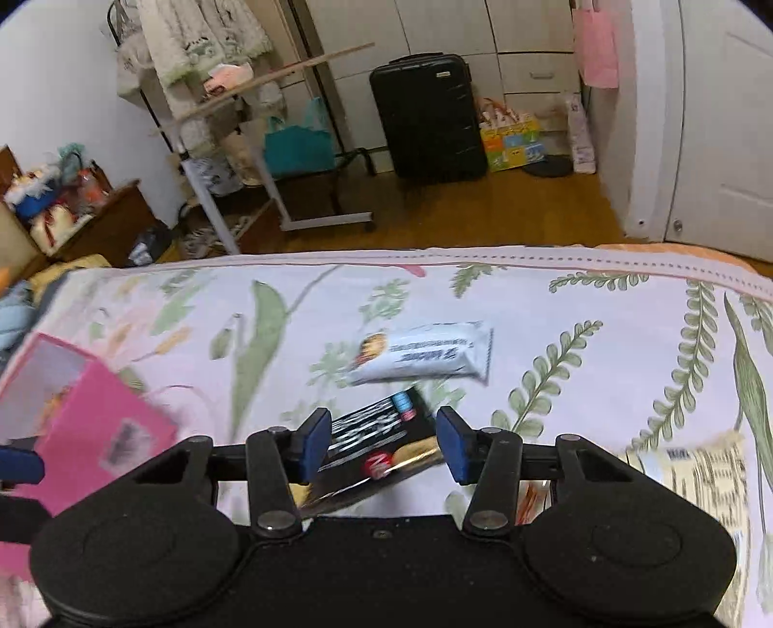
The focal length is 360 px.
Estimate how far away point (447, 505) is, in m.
0.186
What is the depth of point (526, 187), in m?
1.231
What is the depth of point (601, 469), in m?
0.074
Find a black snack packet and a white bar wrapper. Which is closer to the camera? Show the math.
Black snack packet: at (382, 443), depth ≈ 20.9 cm
White bar wrapper: at (436, 349), depth ≈ 23.6 cm
Comparison: 20.9 < 23.6
Closer to the camera: black snack packet
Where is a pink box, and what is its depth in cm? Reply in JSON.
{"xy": [103, 430], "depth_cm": 21.2}
